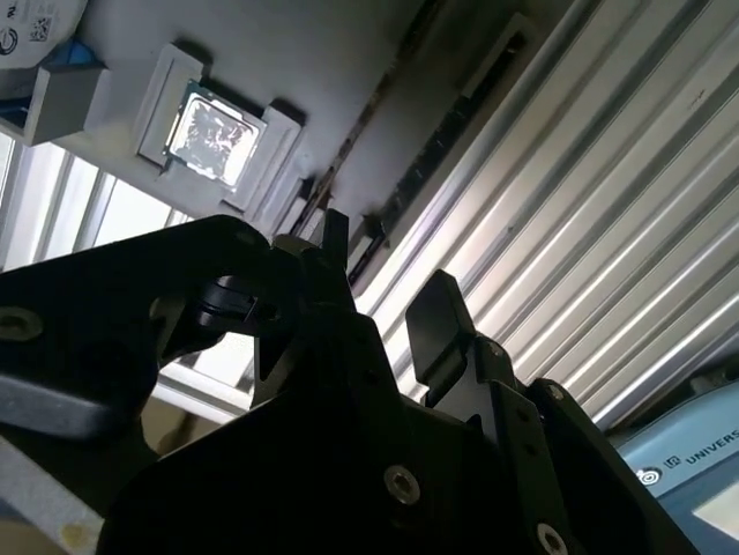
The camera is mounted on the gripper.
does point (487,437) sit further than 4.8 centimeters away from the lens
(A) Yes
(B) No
(A)
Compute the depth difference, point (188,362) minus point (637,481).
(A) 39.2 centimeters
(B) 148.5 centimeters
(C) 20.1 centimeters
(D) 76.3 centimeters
(C)
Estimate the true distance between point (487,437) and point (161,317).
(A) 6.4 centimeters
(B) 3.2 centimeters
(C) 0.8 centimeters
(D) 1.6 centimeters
(A)
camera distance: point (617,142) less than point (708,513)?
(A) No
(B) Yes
(B)
